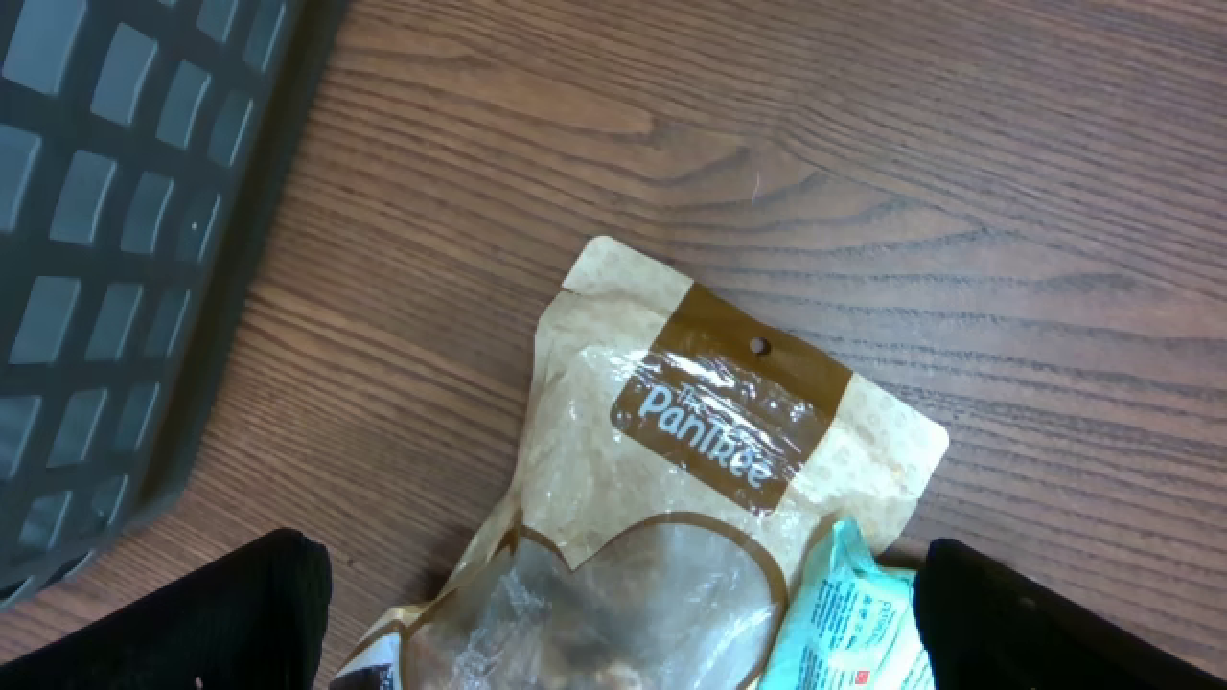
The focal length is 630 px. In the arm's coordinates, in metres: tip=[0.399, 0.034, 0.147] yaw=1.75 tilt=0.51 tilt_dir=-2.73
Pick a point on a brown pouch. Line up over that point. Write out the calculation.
Brown pouch: at (710, 441)
Where the gripper would land: (659, 456)
Gap right in the image ~ 0.018 m
Gap up in the image ~ 0.006 m
Image right, in the arm's axes = (cos(yaw), sin(yaw)) = (cos(1.75), sin(1.75)) = (-0.178, 0.984)
Image up, in the arm's axes = (-sin(yaw), cos(yaw)) = (-0.984, -0.178)
Move = gap right * image right + gap up * image up = 0.018 * (-0.178, 0.984) + 0.006 * (-0.984, -0.178) = (-0.009, 0.017) m
Goal = tip + move = (0.399, 0.034) + (-0.009, 0.017) = (0.390, 0.051) m
Distance to move = sqrt((-0.009)**2 + 0.017**2) = 0.019 m
Already lined up (within 0.02 m)? 0.019 < 0.02, so yes
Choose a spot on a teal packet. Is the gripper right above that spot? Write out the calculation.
Teal packet: at (850, 644)
Where the gripper would land: (659, 456)
Gap right in the image ~ 0.064 m
Gap up in the image ~ -0.059 m
Image right, in the arm's axes = (cos(yaw), sin(yaw)) = (cos(1.75), sin(1.75)) = (-0.178, 0.984)
Image up, in the arm's axes = (-sin(yaw), cos(yaw)) = (-0.984, -0.178)
Move = gap right * image right + gap up * image up = 0.064 * (-0.178, 0.984) + (-0.059) * (-0.984, -0.178) = (0.047, 0.073) m
Goal = tip + move = (0.399, 0.034) + (0.047, 0.073) = (0.446, 0.107) m
Distance to move = sqrt(0.047**2 + 0.073**2) = 0.087 m
Lined up (within 0.02 m)? 0.087 >= 0.02, so no
